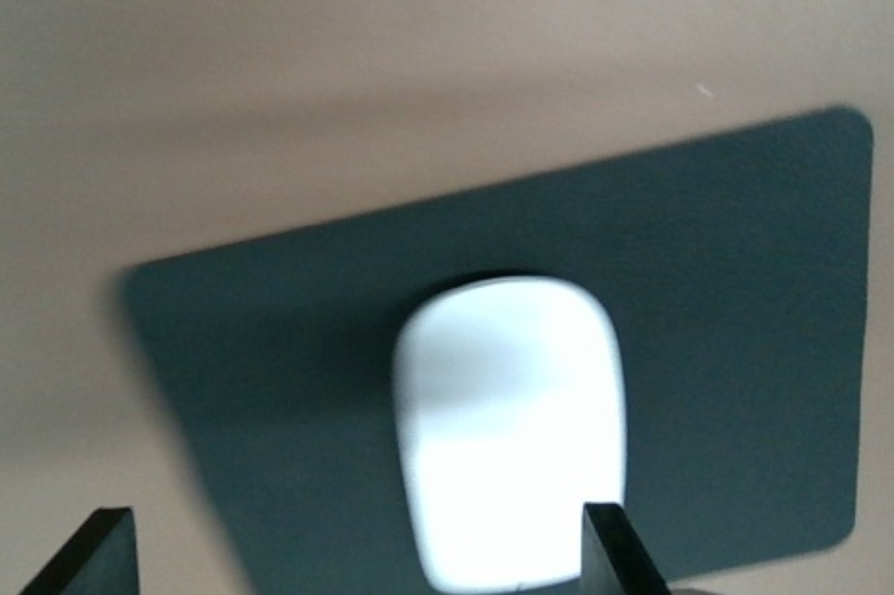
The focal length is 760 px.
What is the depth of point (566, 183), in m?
0.20
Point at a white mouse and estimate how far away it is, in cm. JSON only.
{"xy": [510, 385], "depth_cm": 21.6}
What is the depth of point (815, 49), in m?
0.19
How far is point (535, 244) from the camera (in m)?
0.21
